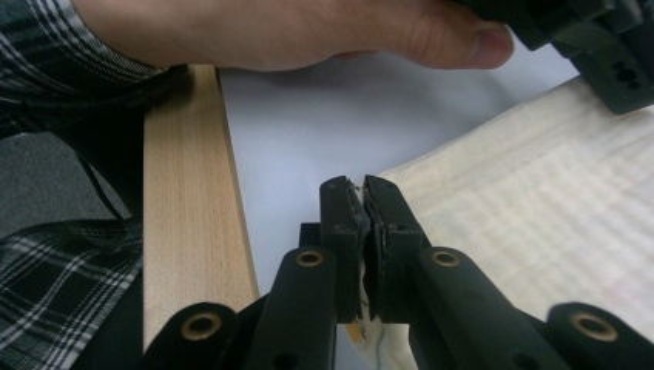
Prompt: What depth would a depth sensor at the camera report for point x=313, y=113?
Response: About 164 mm

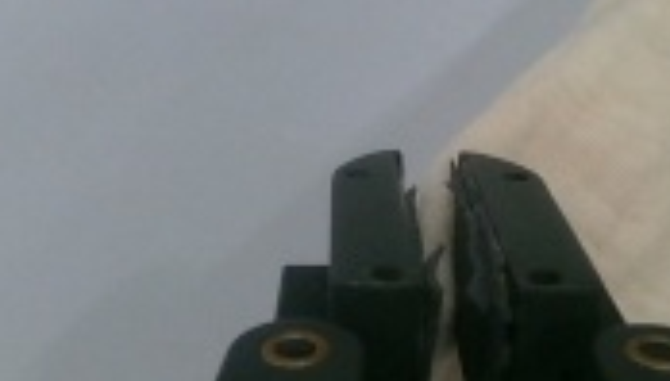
Prompt: What depth would a depth sensor at the camera report for point x=5, y=32?
Response: About 176 mm

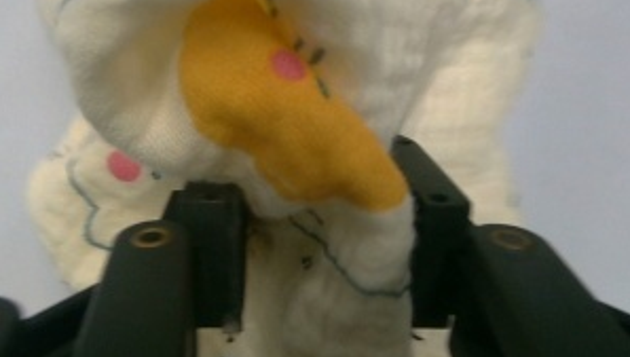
Prompt: What depth would a depth sensor at the camera report for point x=134, y=117?
Response: About 85 mm

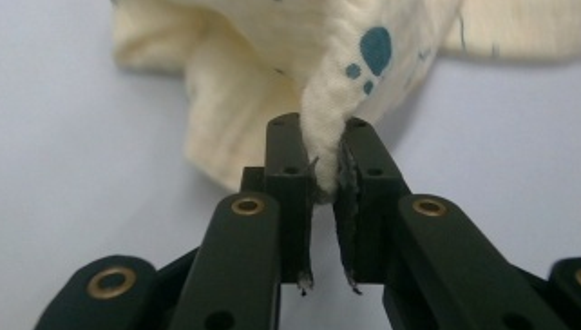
Prompt: What depth would a depth sensor at the camera report for point x=55, y=327?
Response: About 52 mm

